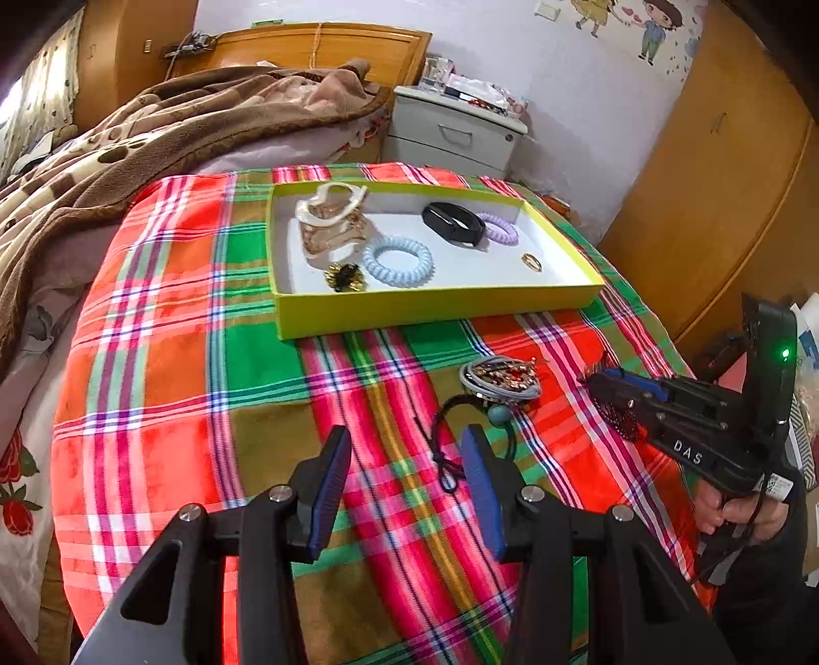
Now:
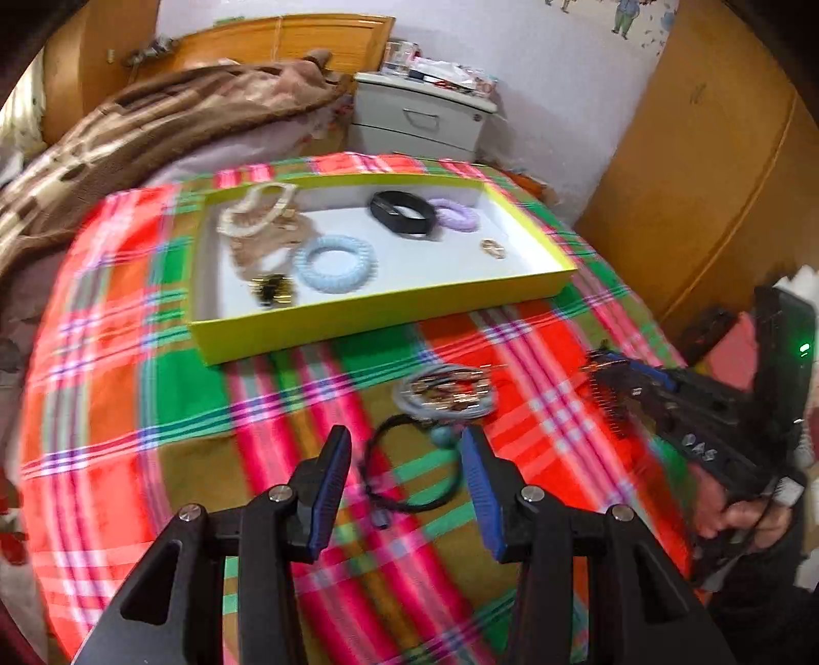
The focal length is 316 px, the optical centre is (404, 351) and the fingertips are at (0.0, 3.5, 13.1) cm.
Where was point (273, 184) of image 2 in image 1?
[337, 184]
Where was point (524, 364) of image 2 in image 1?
[562, 363]
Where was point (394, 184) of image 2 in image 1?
[443, 196]
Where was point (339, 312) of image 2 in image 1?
[404, 303]
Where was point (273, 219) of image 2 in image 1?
[346, 214]
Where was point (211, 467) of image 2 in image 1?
[285, 432]
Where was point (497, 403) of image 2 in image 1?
[541, 392]
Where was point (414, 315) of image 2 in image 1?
[471, 312]
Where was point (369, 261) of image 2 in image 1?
[429, 262]
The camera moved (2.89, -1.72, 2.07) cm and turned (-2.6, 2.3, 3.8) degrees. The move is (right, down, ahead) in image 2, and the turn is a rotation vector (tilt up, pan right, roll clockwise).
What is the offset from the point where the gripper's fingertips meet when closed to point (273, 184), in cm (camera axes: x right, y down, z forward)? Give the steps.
In image 1: (337, 184)
Lens distortion: too large to triangulate
Depth by eye ≈ 21.0 cm
Right of the camera ≈ -10.4 cm
Down from the camera ≈ -13.3 cm
From the fingertips = (right, down, depth) - fingertips = (-10.4, -13.3, 21.0) - (0.0, 3.5, 13.1) = (-10.4, -16.8, 7.9) cm
Would closing now pinch that exact spot? no
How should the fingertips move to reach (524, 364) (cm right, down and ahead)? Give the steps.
In image 1: (562, 363)
Lens distortion: small
With the camera's turn undone = (562, 363) rotated by (2.6, -2.3, -3.8) degrees = (546, 339)
Disparity in y = 339 - 364 = -25 px
Pixels from centre = 339 - 351 = -12 px
Depth = (focal length × move down - pixels from centre × move ahead) / disparity = (316 × (-1.72) - (-12) × 2.07) / (-25) = (-543.52 - (-24.84)) / (-25) = -518.68 / (-25) = 20.7 cm
Right of the camera ≈ 8.3 cm
Down from the camera ≈ 0.9 cm
From the fingertips = (right, down, depth) - fingertips = (8.3, 0.9, 20.7) - (0.0, 3.5, 13.1) = (8.3, -2.6, 7.6) cm
Would closing now pinch that exact spot? no
